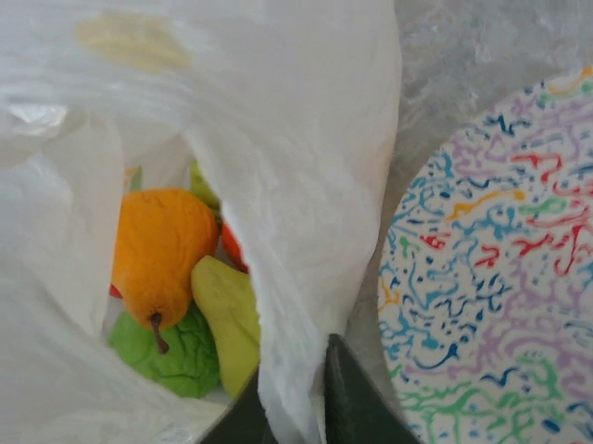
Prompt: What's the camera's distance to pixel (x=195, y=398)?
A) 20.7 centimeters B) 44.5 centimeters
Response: A

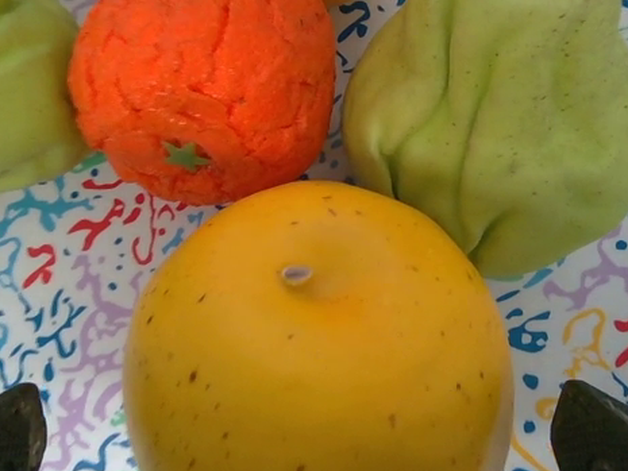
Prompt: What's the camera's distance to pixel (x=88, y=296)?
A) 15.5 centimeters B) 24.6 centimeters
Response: A

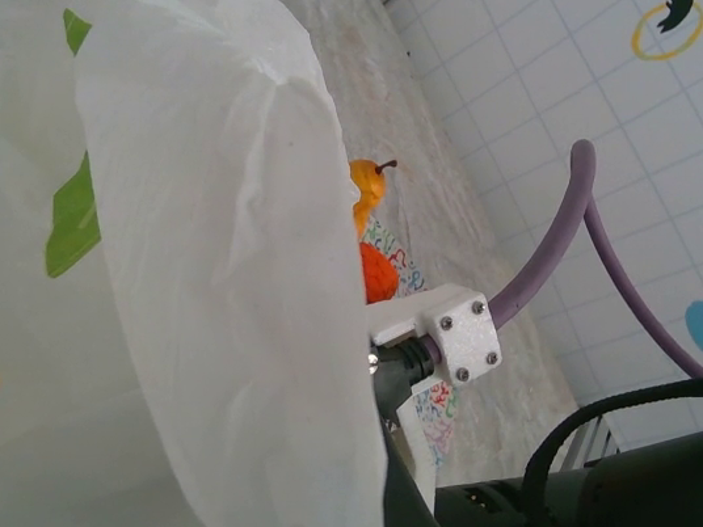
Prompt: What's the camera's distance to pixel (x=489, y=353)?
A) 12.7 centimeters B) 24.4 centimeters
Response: A

